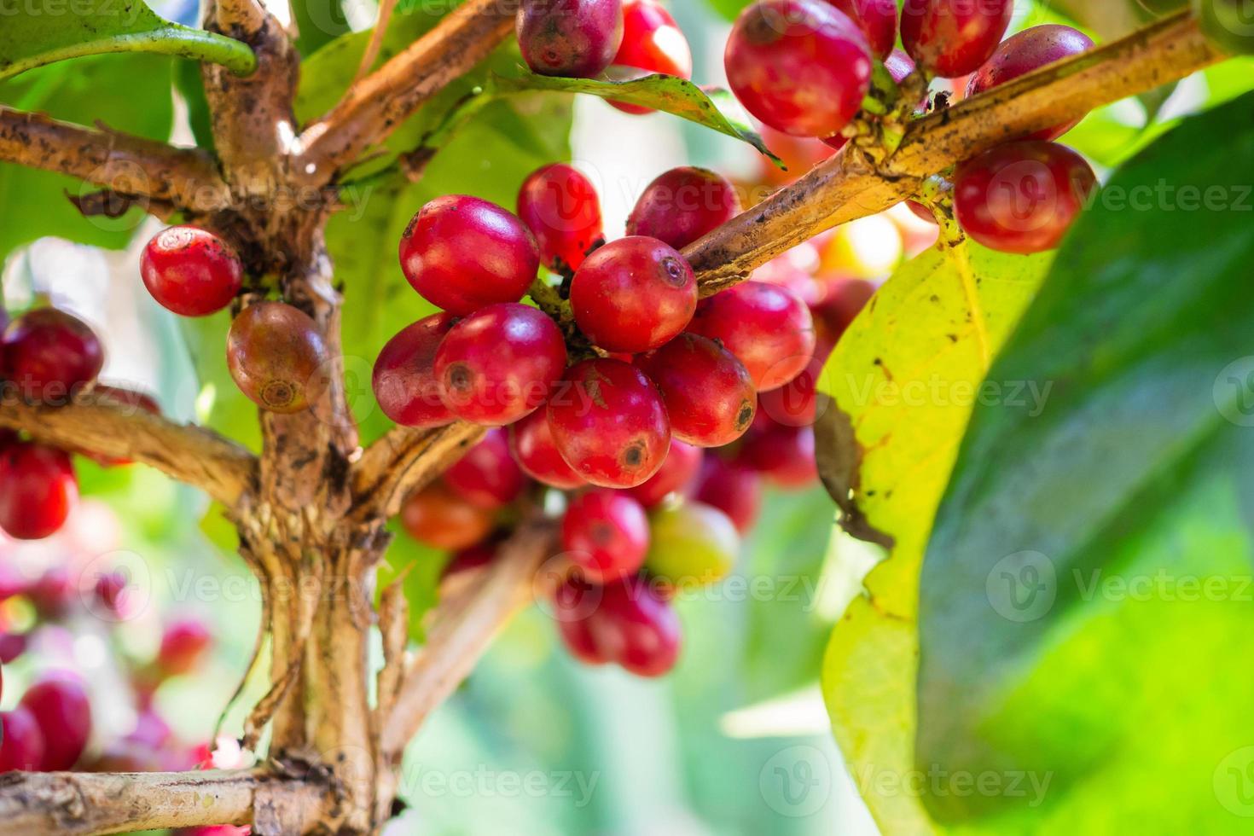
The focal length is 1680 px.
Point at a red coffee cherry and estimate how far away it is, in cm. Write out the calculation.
Location: (468, 254)
Edge pixels: (400, 242), (538, 266)
Apparent size = sqrt((538 - 400)^2 + (266 - 242)^2) = 140 px
Physical size: about 1.5 cm
Depth = focal length * physical size / apparent size = 1680 * 1.5 / 140 = 18.0 cm
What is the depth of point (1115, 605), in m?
0.15
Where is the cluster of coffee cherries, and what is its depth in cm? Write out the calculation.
Location: (598, 390)
Edge pixels: (478, 198), (699, 582)
Apparent size = sqrt((699 - 478)^2 + (582 - 198)^2) = 443 px
Physical size: about 5.1 cm
Depth = focal length * physical size / apparent size = 1680 * 5.1 / 443 = 19.3 cm
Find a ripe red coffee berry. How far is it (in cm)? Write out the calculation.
Location: (1022, 195)
Edge pixels: (955, 212), (1096, 177)
Apparent size = sqrt((1096 - 955)^2 + (212 - 177)^2) = 145 px
Physical size: about 1.5 cm
Depth = focal length * physical size / apparent size = 1680 * 1.5 / 145 = 17.4 cm
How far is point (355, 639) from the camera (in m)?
0.21
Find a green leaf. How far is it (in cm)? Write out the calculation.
Location: (656, 98)
Edge pixels: (496, 78), (779, 158)
Apparent size = sqrt((779 - 496)^2 + (158 - 78)^2) = 294 px
Physical size: about 3.3 cm
Depth = focal length * physical size / apparent size = 1680 * 3.3 / 294 = 18.9 cm
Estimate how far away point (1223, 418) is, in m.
0.15
